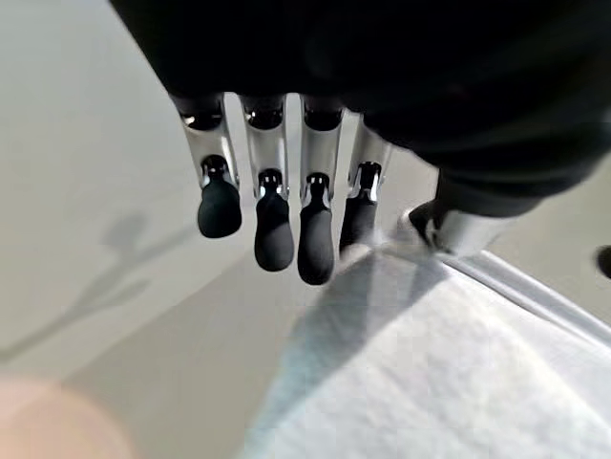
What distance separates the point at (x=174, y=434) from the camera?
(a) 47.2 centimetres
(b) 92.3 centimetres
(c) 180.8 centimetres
a
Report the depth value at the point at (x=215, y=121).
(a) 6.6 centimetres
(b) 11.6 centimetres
b
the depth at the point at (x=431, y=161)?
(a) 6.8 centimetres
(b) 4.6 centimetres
a
